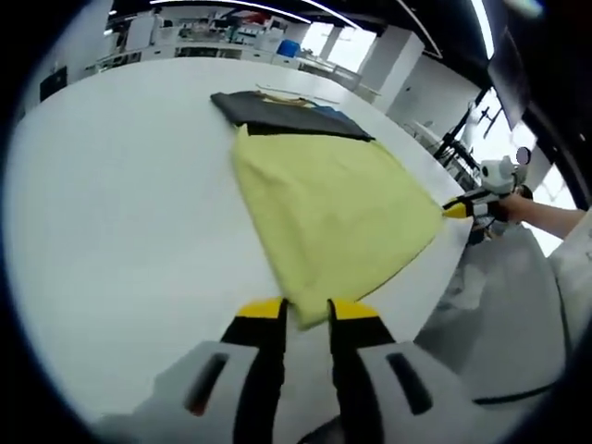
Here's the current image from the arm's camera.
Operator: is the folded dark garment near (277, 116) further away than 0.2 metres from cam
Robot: Yes.
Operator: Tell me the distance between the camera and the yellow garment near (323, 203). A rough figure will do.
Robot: 0.20 metres.
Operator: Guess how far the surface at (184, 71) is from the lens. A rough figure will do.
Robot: 0.40 metres.
